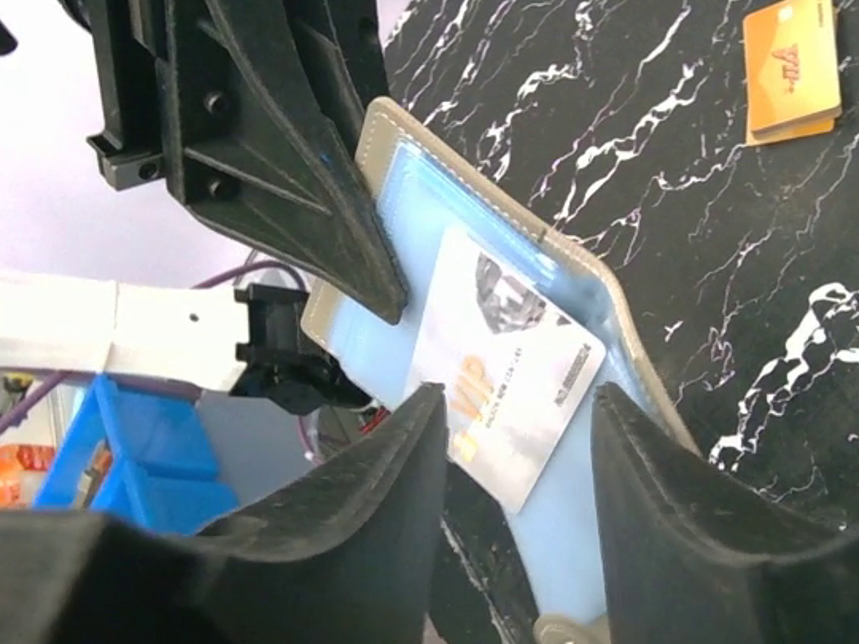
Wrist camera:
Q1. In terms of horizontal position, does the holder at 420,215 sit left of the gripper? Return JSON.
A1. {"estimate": true}

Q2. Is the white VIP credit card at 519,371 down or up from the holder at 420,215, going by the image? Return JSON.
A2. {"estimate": "down"}

